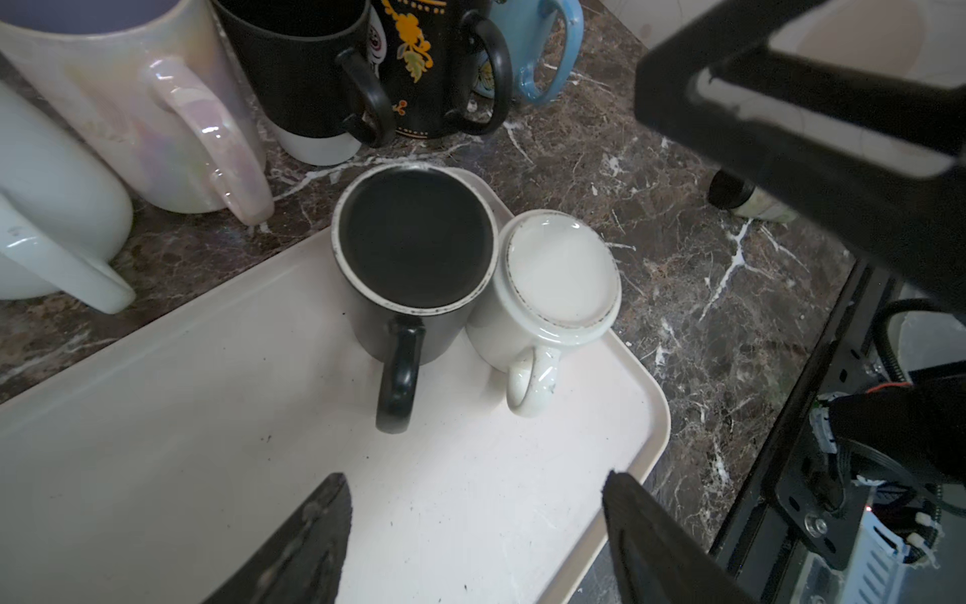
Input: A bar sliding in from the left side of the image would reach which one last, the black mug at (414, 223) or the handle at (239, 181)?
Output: The black mug
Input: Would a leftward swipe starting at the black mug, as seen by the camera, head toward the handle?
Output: Yes
